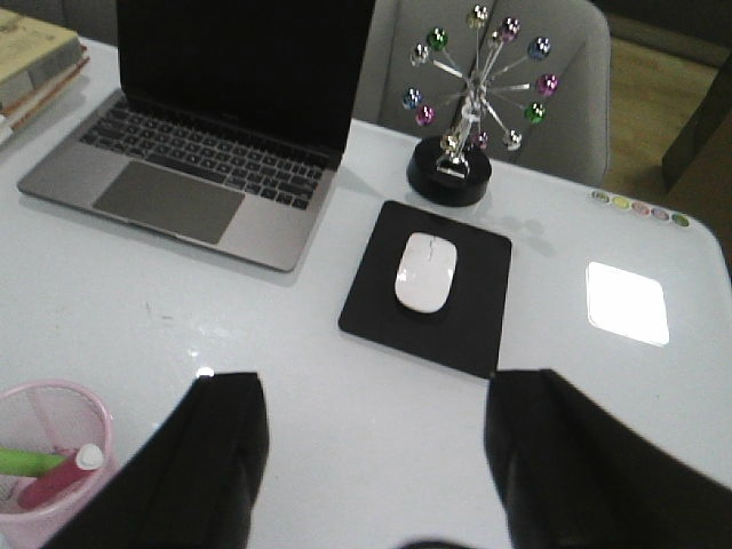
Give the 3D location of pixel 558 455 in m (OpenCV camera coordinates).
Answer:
(0.031, 0.031, 0.090)

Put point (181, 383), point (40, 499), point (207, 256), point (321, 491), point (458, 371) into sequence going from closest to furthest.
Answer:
point (40, 499), point (321, 491), point (181, 383), point (458, 371), point (207, 256)

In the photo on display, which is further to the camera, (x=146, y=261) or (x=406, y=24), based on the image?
(x=406, y=24)

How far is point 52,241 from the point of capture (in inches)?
22.17

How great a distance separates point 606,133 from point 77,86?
71.4 centimetres

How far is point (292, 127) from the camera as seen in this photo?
2.327ft

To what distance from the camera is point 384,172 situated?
726 millimetres

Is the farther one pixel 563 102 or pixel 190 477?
pixel 563 102

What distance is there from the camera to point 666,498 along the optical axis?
72 millimetres

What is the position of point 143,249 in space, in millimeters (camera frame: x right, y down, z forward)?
(-223, -12, 576)

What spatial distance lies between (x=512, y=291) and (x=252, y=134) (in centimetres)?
37.2

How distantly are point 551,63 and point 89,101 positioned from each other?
2.107 feet

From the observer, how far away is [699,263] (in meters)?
0.711

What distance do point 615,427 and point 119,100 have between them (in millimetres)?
745

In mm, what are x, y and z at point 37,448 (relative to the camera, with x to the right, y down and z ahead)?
(-230, 133, 402)

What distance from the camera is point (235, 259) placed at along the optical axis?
1.929 ft

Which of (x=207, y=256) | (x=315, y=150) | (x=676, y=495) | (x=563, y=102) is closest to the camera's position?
(x=676, y=495)

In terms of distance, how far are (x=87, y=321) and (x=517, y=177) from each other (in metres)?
0.549

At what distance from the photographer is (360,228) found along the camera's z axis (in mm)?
652

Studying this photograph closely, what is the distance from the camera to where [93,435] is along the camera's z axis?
15.58 inches

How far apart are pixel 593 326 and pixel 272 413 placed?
1.169 ft

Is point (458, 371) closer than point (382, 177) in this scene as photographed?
Yes

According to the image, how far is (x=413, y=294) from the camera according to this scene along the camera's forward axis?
1.879ft
